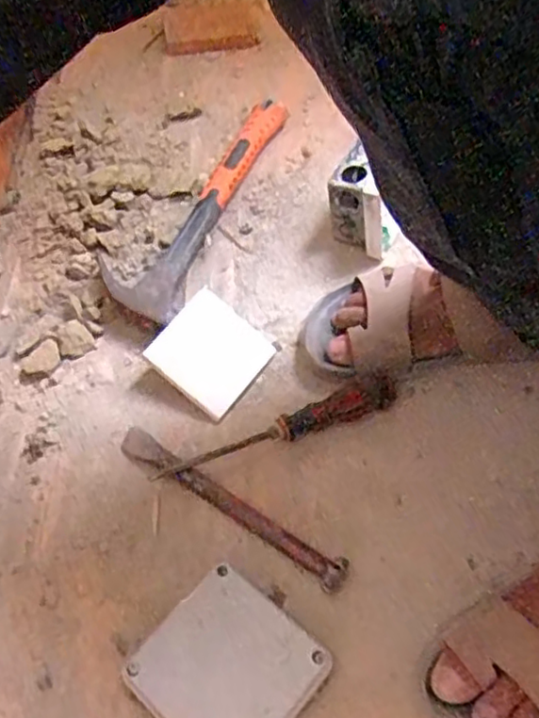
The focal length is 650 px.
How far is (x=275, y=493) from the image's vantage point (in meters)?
0.525

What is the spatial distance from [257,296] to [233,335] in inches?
2.30

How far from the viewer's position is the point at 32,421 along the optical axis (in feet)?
1.792

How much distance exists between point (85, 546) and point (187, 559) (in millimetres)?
82

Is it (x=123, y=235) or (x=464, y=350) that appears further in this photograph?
(x=123, y=235)

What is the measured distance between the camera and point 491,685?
43.5cm

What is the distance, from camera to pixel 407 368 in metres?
0.561

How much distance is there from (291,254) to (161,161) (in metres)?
0.187

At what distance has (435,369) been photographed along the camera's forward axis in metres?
0.569

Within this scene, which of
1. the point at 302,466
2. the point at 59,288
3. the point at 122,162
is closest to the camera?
the point at 302,466

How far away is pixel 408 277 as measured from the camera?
0.575 meters

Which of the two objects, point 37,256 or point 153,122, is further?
point 153,122

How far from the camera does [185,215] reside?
2.194 feet

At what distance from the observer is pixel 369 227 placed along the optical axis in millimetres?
603

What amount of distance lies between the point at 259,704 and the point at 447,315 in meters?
0.332

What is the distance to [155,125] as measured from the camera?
0.732m

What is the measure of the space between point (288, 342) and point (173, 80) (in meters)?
0.368

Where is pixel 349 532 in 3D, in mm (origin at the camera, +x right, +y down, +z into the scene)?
(62, 136, 517)

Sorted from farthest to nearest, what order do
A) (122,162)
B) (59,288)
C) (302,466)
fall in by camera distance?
(122,162) → (59,288) → (302,466)

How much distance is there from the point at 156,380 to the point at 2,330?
0.155 m

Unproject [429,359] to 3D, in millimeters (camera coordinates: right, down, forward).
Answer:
(135, -1, 563)

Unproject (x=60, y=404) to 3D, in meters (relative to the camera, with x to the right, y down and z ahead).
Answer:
(-0.182, 0.039, 0.555)

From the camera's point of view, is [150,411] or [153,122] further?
[153,122]
